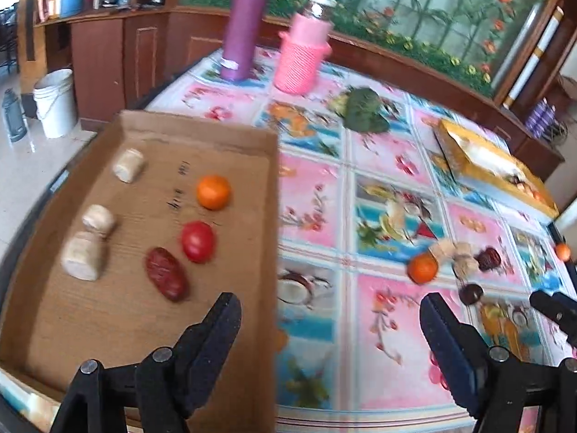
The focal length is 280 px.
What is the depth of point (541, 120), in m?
1.204
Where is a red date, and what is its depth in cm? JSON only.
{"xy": [165, 272], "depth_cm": 17.1}
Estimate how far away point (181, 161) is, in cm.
27.7
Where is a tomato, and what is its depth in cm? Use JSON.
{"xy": [198, 236], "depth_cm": 19.9}
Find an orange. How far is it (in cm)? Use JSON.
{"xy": [213, 189], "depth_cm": 23.6}
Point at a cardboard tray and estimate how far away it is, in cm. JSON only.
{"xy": [473, 174], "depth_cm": 42.3}
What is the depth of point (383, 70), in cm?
119.9
